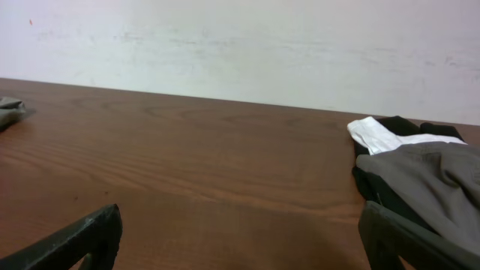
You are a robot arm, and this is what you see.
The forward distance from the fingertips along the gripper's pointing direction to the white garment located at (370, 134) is 344 mm.
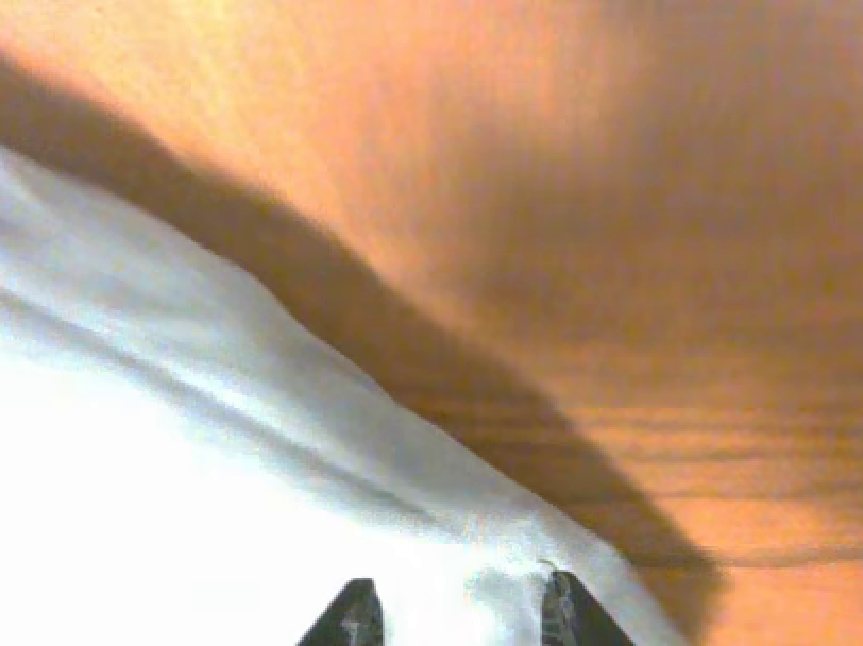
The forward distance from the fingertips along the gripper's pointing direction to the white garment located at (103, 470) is 86 mm.
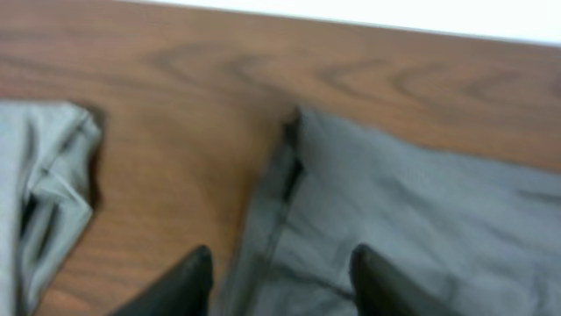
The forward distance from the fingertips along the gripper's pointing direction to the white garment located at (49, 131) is 144 mm.
